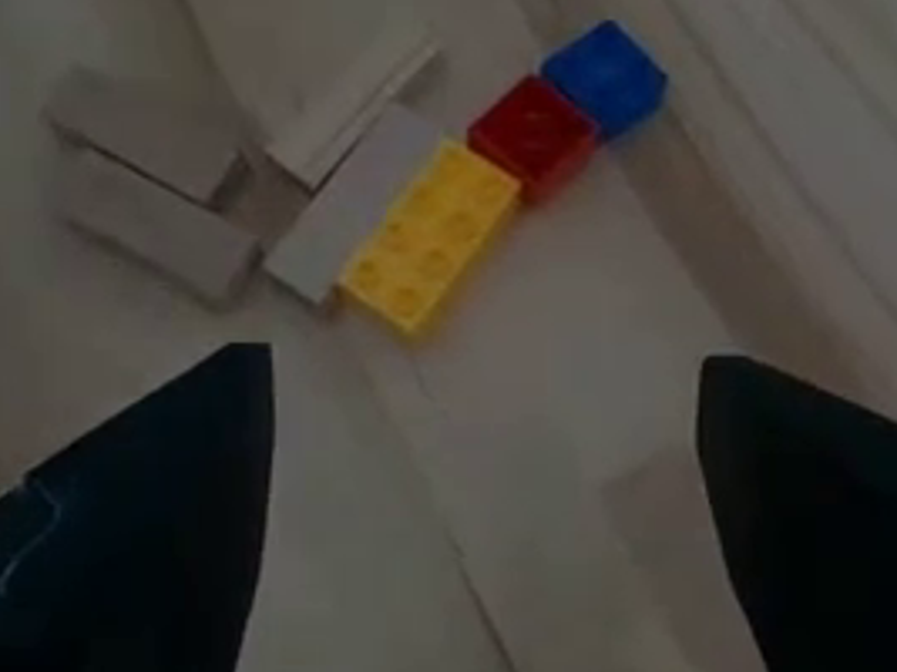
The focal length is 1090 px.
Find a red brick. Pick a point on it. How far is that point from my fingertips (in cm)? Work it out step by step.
Where the fingertips would meet: pixel (500, 386), depth ≈ 10.9 cm
Red brick: pixel (529, 136), depth ≈ 36.9 cm
Forward = object depth - fingertip depth = 36.9 - 10.9 = 26.0 cm
Right of the fingertips ≈ 3.5 cm
Down from the fingertips ≈ -4.0 cm
Total distance = √(forward² + right² + down²) = √(26.0² + 3.5² + (-4.0)²) = 26.5 cm
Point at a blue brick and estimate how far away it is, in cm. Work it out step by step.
Position in the image: (606, 78)
Opposite edges: (571, 42), (647, 118)
Size in the image = √((647 - 571)² + (118 - 42)²) = 107 px
Actual size ≈ 3.7 cm
Depth = focal length · actual size / size in the image = 1090 · 3.7 / 107 = 37.7 cm
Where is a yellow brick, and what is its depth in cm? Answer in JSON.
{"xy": [428, 240], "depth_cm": 36.0}
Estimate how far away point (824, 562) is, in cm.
8.2
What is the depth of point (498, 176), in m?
0.366
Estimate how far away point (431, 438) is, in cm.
35.3
